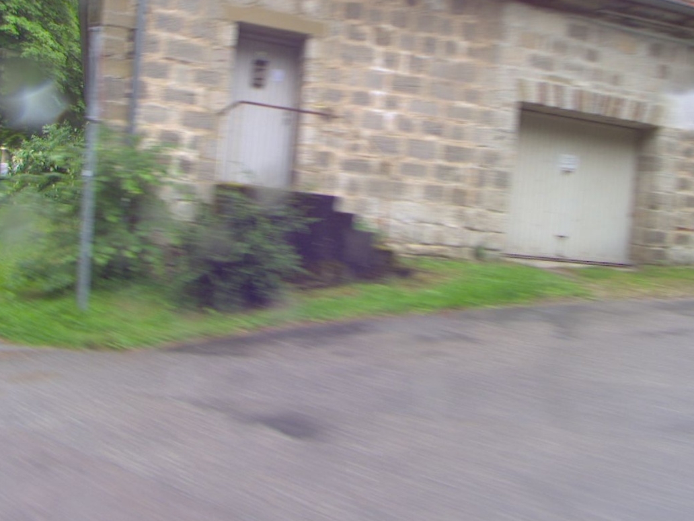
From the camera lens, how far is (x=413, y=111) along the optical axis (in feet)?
30.5

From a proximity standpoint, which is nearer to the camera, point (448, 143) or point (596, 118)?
point (448, 143)

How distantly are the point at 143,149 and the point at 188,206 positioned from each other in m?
0.88

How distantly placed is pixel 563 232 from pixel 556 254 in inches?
14.5

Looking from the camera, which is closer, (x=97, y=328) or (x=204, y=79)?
(x=97, y=328)

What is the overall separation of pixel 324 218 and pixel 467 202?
2.95m

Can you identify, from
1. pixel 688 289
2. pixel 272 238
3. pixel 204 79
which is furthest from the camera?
pixel 688 289

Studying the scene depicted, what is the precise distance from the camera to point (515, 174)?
1054 cm

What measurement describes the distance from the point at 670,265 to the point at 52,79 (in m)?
24.9

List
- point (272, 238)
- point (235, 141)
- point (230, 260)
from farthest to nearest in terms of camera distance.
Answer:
point (235, 141), point (272, 238), point (230, 260)

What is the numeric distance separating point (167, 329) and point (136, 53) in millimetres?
3482

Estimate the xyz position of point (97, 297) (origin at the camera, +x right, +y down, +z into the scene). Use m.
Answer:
(-2.73, 0.39, 7.10)

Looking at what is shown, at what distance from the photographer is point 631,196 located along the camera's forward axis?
11.4 m

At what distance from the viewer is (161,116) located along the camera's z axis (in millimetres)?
8035

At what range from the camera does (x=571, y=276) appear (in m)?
9.46

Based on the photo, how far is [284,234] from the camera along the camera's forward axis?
7378mm

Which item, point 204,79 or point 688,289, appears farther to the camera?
point 688,289

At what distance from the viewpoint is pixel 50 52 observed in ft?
78.8

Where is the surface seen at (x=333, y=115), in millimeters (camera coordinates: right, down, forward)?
(-184, -1871, 8858)

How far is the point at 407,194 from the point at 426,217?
412mm

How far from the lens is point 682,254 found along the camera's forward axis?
1129cm

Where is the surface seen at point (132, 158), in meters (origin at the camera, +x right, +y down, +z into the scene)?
(-2.38, -1.08, 7.17)

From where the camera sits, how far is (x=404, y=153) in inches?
364
